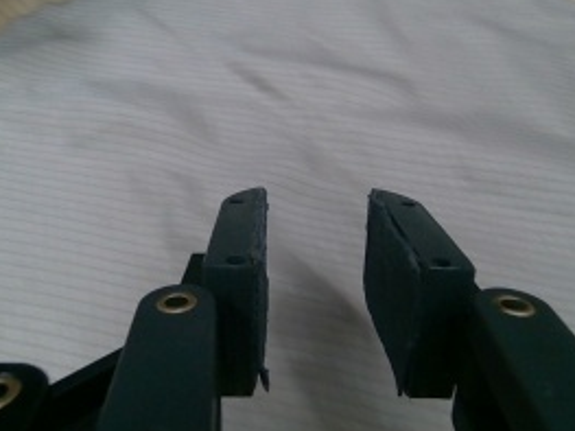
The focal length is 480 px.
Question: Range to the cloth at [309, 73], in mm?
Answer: approx. 165 mm

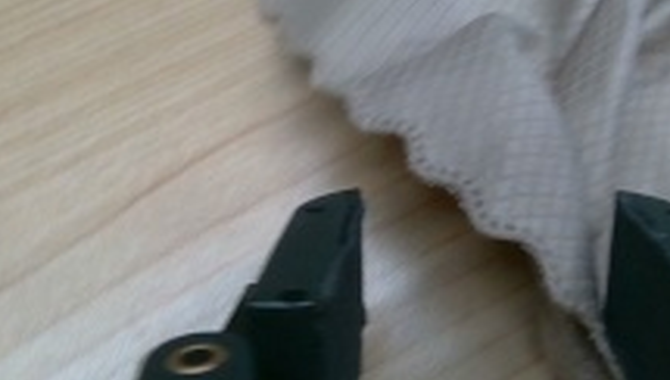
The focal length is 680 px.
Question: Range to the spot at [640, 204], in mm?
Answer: approx. 87 mm

